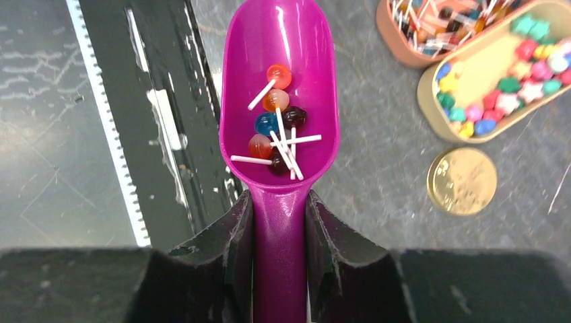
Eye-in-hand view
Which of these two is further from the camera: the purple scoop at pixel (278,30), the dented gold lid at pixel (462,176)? The dented gold lid.
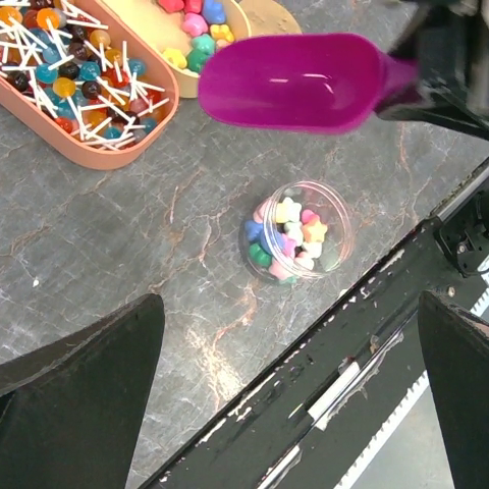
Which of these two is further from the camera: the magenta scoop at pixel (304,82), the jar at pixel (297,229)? The jar.
